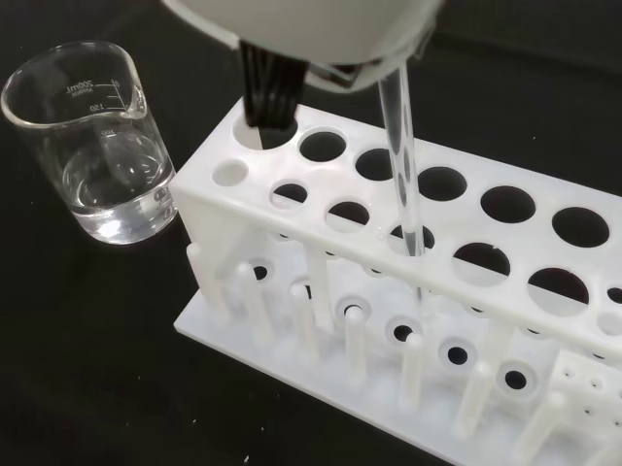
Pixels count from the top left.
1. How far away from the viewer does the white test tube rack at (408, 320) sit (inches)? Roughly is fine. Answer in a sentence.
The z-distance from the camera to the white test tube rack at (408, 320) is 12 inches.
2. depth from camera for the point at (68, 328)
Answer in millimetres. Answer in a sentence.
Along the camera's viewing axis, the point at (68, 328) is 330 millimetres out.
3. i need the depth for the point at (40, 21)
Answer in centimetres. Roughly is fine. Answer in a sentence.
The z-distance from the camera to the point at (40, 21) is 51 centimetres.
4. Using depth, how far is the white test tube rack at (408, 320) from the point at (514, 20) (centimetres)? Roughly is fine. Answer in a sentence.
The white test tube rack at (408, 320) and the point at (514, 20) are 28 centimetres apart.
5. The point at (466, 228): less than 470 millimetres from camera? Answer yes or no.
Yes
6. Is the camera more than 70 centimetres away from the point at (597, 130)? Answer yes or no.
No
